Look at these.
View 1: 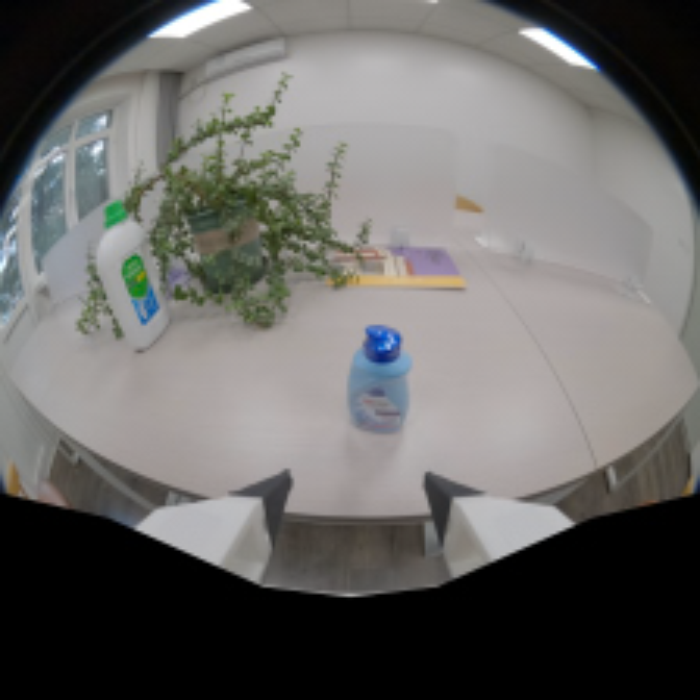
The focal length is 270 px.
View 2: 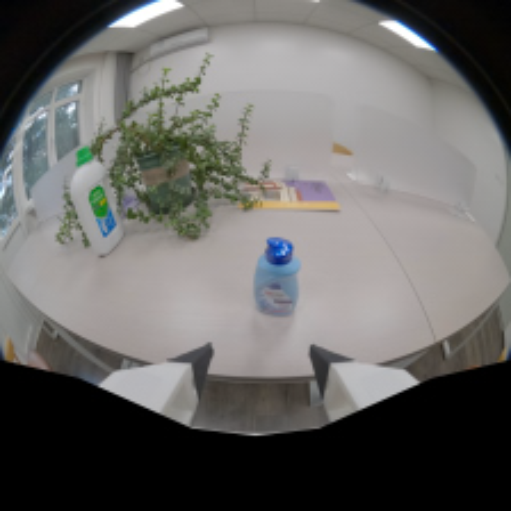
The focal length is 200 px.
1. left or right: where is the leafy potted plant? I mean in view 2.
left
